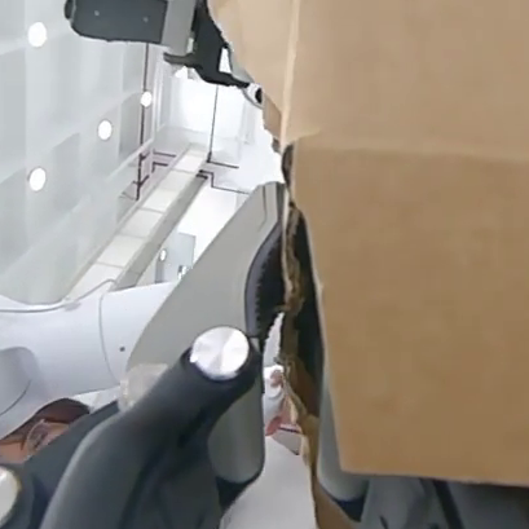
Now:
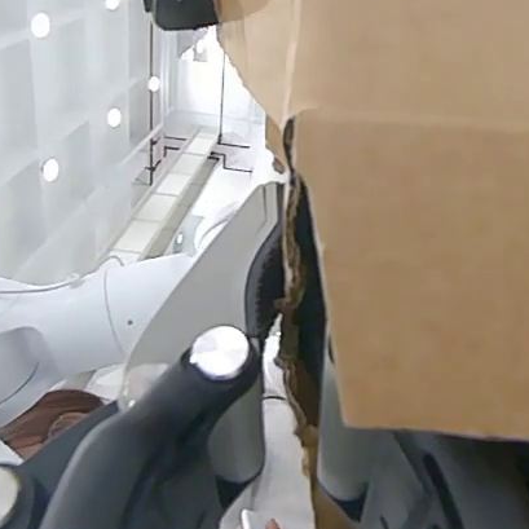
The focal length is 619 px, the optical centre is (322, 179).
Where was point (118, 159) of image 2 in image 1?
[106, 172]
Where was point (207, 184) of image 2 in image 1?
[194, 201]
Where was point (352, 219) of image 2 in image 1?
moved
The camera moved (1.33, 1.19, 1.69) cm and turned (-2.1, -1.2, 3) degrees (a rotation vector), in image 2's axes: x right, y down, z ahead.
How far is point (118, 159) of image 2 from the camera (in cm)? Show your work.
In image 1: (106, 172)
Lens distortion: small
Corrected for the turn = (106, 172) rotated by (2.1, 1.2, -3) degrees = (120, 160)
Shift in x = 120 - 118 = 2 px, too small to triangulate
Depth ≈ 652.4 cm
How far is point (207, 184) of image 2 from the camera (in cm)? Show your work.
In image 1: (194, 201)
Lens distortion: small
Corrected for the turn = (194, 201) rotated by (2.1, 1.2, -3) degrees = (208, 185)
Shift in x = 208 - 207 = 1 px, too small to triangulate
Depth ≈ 640.2 cm
